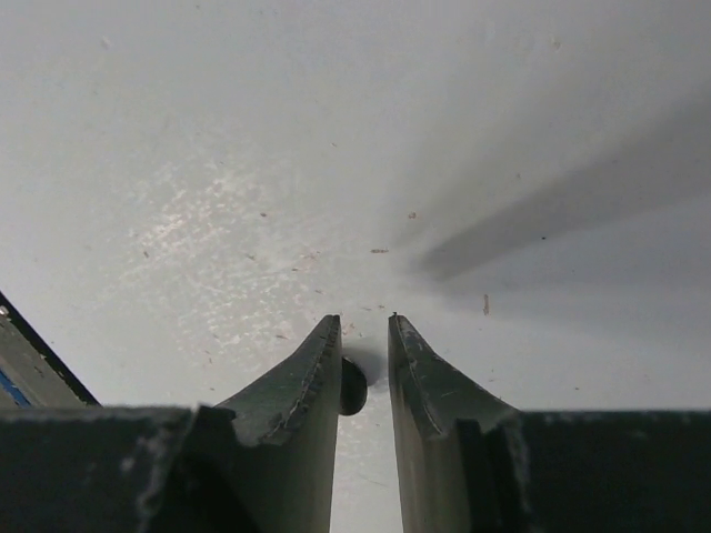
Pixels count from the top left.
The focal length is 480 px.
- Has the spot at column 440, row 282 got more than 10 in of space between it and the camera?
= no
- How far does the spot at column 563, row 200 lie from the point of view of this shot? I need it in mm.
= 124
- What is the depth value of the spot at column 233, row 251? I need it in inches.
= 7.0
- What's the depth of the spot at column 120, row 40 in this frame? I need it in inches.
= 6.0
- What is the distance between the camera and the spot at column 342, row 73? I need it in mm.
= 130
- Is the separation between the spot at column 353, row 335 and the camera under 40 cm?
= yes
